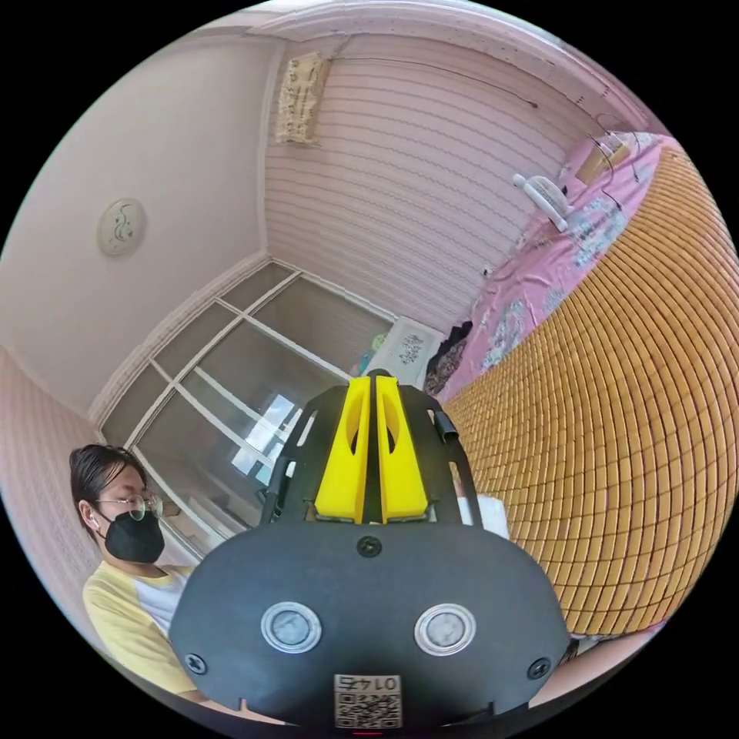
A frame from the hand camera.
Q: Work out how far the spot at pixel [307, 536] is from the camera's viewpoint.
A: around 2 inches
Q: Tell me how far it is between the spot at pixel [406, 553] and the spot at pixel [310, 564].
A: around 1 inch
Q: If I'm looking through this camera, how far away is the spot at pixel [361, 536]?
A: around 2 inches
